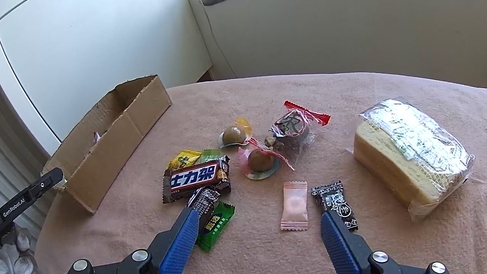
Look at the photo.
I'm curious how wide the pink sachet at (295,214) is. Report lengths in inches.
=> roughly 0.8 in
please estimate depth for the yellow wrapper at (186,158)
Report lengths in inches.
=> roughly 9.9 in
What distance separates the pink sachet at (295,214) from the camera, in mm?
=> roughly 176 mm
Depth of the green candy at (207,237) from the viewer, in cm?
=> roughly 17.7 cm
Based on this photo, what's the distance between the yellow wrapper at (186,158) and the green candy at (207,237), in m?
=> roughly 0.109 m
